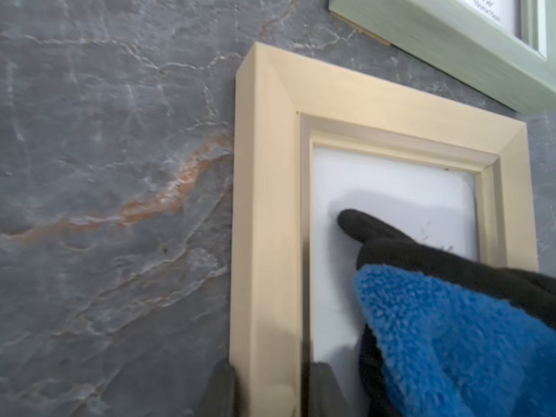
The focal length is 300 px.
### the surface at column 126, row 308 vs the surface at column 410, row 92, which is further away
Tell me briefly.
That's the surface at column 410, row 92.

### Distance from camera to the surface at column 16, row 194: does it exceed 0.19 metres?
Nope.

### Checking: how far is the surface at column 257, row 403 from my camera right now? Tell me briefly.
Depth: 0.089 metres.

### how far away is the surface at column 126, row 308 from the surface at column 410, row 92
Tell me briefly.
About 0.133 metres apart.

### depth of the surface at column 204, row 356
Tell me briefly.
The camera is 0.096 metres from the surface at column 204, row 356.

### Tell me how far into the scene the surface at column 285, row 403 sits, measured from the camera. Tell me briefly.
0.094 metres or so.

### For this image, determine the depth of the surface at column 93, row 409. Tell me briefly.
That's 0.081 metres.

